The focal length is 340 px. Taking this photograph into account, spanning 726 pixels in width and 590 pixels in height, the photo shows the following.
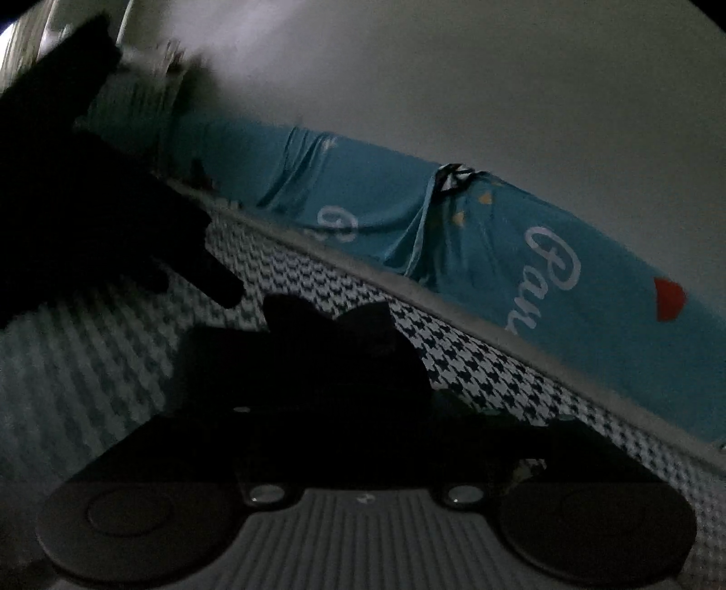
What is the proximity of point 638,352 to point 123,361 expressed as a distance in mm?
540

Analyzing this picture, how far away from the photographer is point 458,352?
34.0 cm

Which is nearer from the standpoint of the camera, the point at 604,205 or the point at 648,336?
the point at 648,336

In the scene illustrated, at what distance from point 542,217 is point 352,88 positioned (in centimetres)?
40.7

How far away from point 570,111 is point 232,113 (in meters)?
0.71

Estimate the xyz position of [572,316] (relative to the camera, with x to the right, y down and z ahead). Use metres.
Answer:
(0.252, 0.003, 0.354)

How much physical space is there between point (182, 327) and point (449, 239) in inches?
12.66

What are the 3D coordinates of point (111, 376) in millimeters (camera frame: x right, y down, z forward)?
(-194, 48, 205)

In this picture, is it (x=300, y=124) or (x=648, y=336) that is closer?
(x=648, y=336)

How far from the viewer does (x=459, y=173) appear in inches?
16.38

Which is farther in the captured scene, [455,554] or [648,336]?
[648,336]

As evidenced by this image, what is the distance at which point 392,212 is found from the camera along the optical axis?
0.45m

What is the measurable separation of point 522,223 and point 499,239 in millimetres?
36

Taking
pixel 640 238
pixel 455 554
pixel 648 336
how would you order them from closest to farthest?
1. pixel 455 554
2. pixel 648 336
3. pixel 640 238

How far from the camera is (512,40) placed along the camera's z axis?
0.36 m

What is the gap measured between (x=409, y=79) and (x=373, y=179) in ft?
0.70

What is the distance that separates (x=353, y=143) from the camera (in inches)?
18.89

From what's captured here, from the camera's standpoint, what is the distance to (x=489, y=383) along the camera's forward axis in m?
0.31

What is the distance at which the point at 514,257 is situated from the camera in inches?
15.03

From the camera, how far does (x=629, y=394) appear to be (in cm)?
31.8

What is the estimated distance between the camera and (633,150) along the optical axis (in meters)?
0.33

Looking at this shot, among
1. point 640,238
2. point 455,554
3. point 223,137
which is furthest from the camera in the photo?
point 223,137

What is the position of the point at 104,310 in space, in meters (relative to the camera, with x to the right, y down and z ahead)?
(-0.254, -0.003, 0.262)
